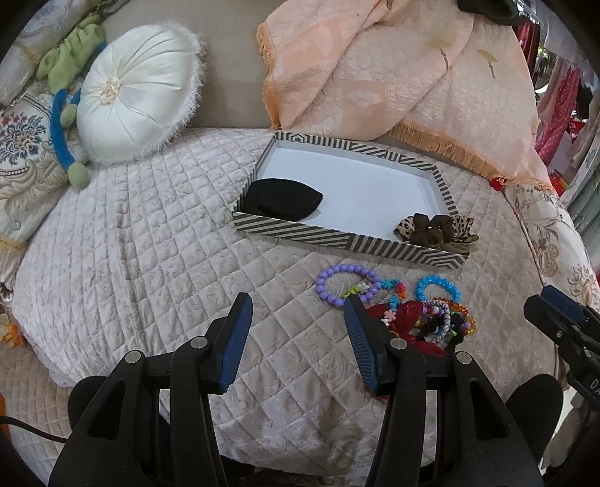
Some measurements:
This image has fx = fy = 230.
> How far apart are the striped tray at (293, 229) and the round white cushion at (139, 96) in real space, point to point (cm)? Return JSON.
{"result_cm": 43.8}
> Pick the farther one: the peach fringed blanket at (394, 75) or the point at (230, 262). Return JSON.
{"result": "peach fringed blanket at (394, 75)"}
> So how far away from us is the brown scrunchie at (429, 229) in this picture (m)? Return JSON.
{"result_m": 0.271}
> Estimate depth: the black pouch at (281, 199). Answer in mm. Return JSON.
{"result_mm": 291}
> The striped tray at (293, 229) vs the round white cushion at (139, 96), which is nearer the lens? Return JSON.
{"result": "striped tray"}
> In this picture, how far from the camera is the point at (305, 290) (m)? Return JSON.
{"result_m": 0.256}
